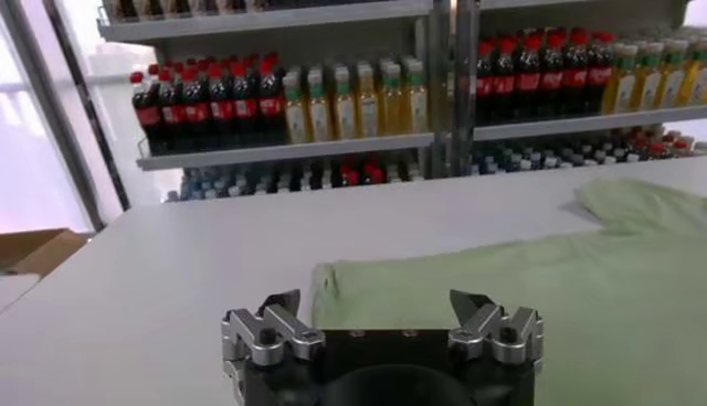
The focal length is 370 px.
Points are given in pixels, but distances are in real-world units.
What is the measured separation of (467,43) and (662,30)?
0.904 meters

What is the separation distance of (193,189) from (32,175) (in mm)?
1201

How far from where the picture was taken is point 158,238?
484 millimetres

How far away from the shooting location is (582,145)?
1309mm

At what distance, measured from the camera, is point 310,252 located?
1.415ft

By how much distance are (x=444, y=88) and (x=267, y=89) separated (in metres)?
0.491

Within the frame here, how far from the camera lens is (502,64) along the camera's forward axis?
1.039 m

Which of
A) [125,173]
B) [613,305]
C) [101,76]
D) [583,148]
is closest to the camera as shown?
[613,305]

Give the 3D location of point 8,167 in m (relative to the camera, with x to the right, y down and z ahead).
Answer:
(-1.710, -0.207, 1.790)

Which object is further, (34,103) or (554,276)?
(34,103)

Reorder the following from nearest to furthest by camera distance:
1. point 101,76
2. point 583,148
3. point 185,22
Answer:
point 185,22, point 583,148, point 101,76

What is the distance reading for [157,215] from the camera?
544 millimetres

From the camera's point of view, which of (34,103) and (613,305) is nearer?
(613,305)

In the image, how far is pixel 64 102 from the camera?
1674mm

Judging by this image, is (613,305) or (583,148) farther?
(583,148)

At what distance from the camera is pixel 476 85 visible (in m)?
1.043

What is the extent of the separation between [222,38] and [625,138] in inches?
57.43

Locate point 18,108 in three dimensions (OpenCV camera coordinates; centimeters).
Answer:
(-156.2, -46.7, 168.5)

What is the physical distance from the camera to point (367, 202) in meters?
0.537

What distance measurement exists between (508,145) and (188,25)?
1.091 metres

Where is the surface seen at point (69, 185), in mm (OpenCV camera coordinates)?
(-1456, -118, 1848)

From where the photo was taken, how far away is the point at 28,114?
169.8cm

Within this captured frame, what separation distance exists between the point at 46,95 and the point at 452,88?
70.92 inches
